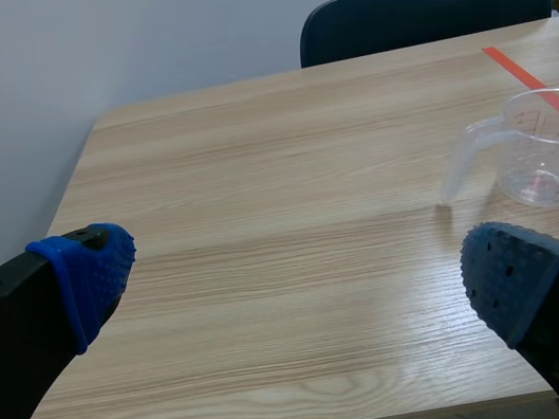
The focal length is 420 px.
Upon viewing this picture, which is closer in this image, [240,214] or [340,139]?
[240,214]

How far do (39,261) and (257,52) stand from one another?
3.502 feet

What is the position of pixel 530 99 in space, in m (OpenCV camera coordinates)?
(0.245, -0.107, 0.414)

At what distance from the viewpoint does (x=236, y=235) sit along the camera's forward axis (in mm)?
447

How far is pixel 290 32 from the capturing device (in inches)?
46.46

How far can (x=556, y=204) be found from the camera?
0.41 meters

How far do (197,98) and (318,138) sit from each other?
256mm

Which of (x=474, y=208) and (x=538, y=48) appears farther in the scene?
(x=538, y=48)

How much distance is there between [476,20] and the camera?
2.466ft

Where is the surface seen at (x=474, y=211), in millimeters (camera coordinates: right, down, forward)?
(197, 2, 423)

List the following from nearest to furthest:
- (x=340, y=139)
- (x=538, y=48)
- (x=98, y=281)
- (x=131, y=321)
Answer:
(x=98, y=281)
(x=131, y=321)
(x=340, y=139)
(x=538, y=48)

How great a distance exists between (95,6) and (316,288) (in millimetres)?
585

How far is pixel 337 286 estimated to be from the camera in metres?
0.38

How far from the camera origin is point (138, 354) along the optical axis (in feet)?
1.16

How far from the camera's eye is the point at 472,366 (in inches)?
12.09

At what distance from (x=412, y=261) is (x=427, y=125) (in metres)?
0.23

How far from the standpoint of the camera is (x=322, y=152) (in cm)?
53.6

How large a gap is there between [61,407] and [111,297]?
0.30 m

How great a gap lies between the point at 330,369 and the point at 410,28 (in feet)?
2.13

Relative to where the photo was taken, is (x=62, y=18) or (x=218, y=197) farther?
(x=62, y=18)

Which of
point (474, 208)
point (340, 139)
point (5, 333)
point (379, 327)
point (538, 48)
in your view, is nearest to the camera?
point (5, 333)

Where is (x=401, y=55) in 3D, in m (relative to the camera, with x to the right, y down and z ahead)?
(0.203, -0.257, 0.709)

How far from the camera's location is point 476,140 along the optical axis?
395mm
